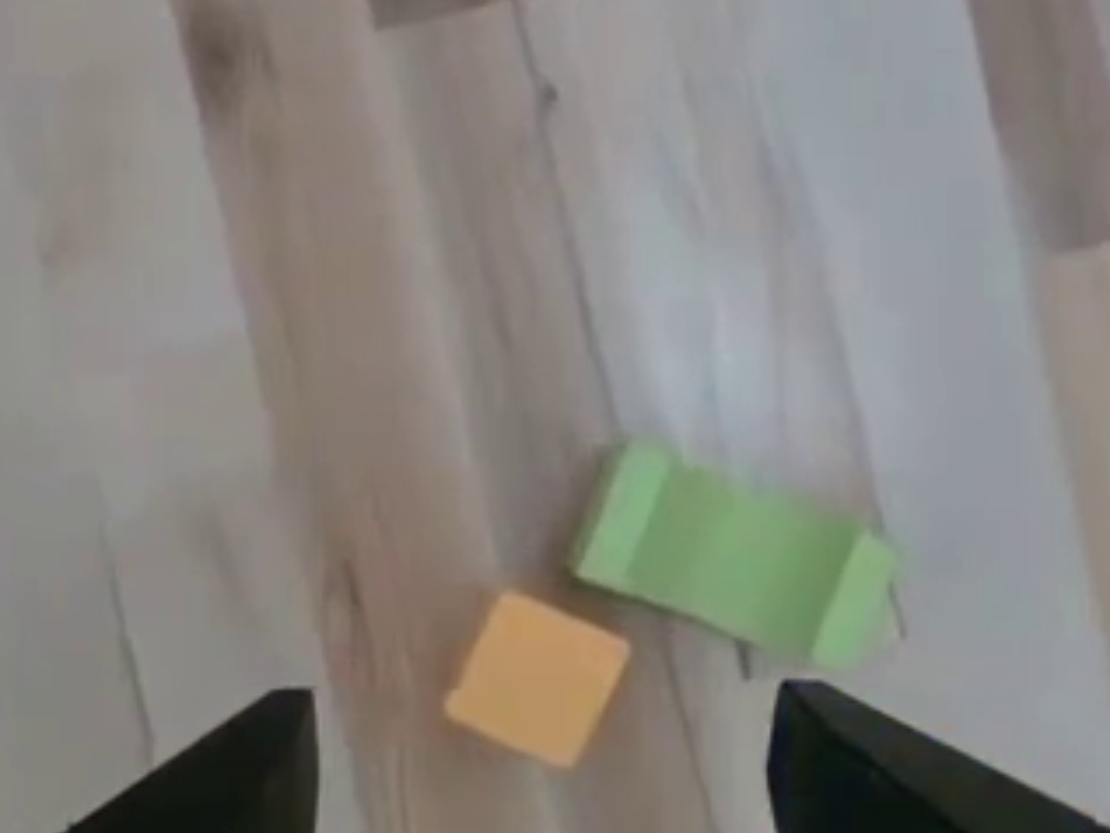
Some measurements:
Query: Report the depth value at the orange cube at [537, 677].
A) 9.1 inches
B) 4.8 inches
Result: A) 9.1 inches
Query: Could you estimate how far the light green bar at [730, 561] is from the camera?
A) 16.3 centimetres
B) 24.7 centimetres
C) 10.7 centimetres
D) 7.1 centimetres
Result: B) 24.7 centimetres
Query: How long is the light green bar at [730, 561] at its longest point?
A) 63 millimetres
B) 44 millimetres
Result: A) 63 millimetres
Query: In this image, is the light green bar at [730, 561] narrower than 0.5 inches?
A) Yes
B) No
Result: B) No
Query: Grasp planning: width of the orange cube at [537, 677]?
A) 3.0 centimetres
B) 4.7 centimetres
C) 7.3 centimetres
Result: A) 3.0 centimetres
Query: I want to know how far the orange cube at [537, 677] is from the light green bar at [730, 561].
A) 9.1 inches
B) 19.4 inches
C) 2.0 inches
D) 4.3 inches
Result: C) 2.0 inches
